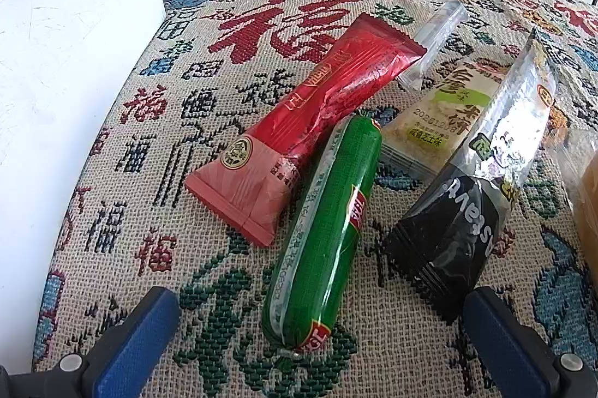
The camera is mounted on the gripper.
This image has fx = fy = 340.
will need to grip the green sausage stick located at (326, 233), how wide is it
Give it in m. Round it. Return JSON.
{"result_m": 0.02}

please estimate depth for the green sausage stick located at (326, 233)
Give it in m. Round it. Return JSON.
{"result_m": 0.10}

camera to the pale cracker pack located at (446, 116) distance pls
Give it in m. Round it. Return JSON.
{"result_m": 0.14}

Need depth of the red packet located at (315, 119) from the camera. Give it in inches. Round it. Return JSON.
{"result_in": 5}

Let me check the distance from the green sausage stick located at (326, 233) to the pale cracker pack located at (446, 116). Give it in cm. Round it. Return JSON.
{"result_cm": 8}

